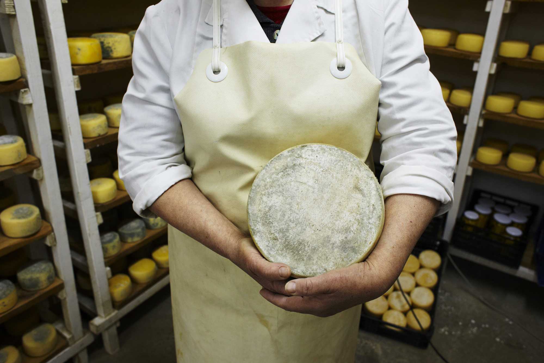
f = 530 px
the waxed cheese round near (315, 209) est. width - 24cm.
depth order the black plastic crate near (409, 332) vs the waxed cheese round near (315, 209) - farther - The black plastic crate.
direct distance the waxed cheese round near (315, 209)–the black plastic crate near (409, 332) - 125cm.
